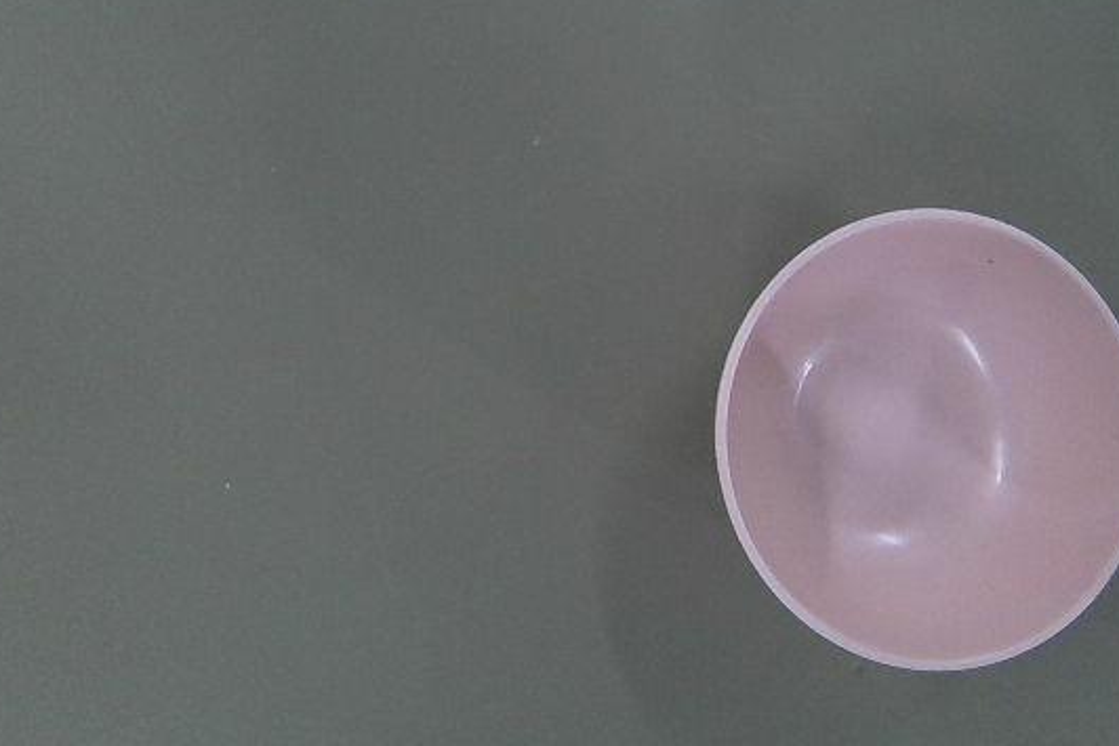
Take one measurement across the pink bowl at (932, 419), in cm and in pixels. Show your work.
Physical size ≈ 13.7 cm
Edges: (932, 211), (932, 669)
Size in the image = 669 − 211 = 458 px
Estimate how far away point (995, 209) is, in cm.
35.4
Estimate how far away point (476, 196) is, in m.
0.33
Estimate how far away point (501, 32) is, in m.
0.34
